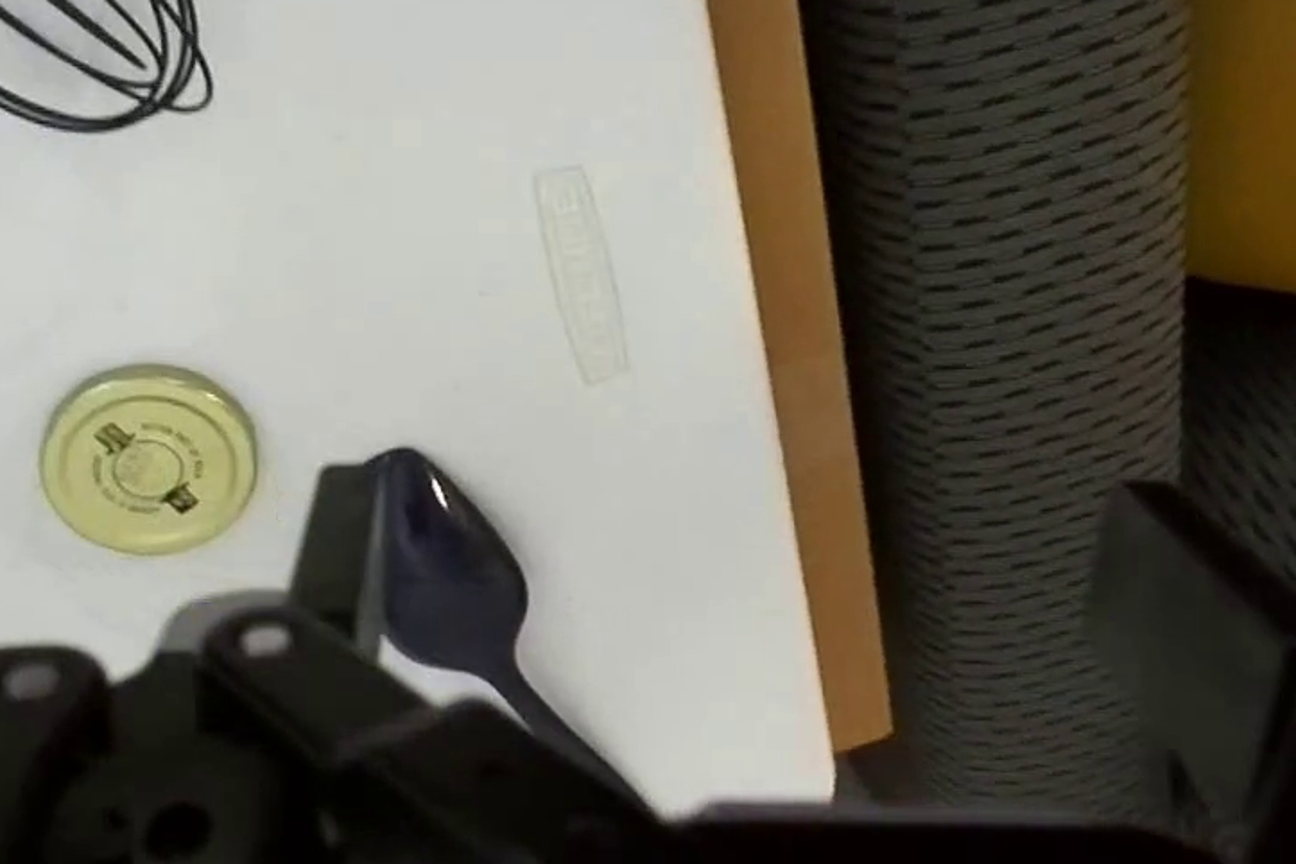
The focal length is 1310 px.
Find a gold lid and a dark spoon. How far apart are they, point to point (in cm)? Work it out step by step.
Gold lid: at (153, 457), depth ≈ 41.1 cm
Dark spoon: at (456, 592), depth ≈ 44.0 cm
Gap across the image ≈ 10.5 cm
Depth gap = 44.0 - 41.1 = 2.9 cm
Distance = √(gap across the image² + depth gap²) = √(10.5² + 2.9²) = 10.9 cm
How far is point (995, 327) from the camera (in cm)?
50.8
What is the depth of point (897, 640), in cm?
62.2
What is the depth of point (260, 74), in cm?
36.6
